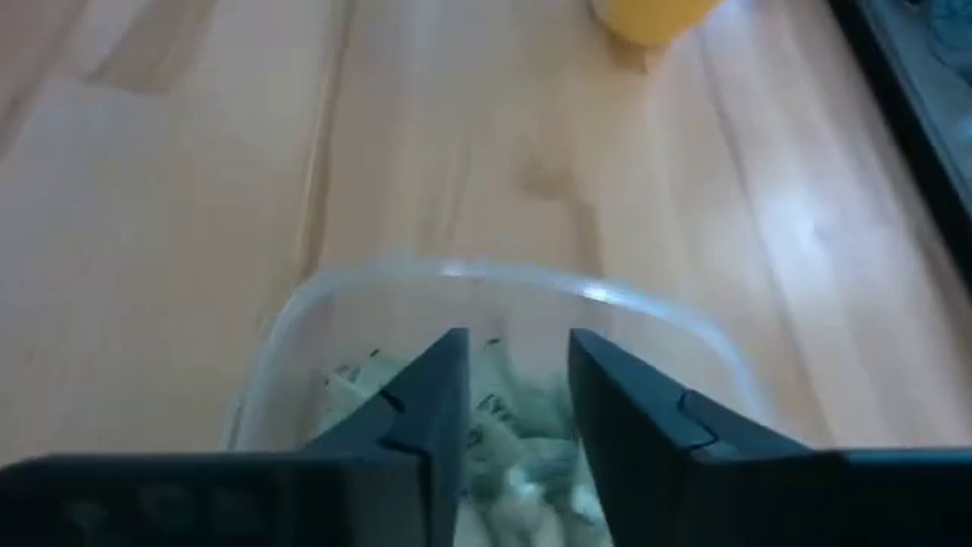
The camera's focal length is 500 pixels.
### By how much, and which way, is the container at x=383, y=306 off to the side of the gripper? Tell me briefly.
For the container at x=383, y=306: 4.6 centimetres to the left.

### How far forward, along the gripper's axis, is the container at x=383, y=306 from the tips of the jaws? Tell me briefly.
The container at x=383, y=306: 6.5 centimetres.

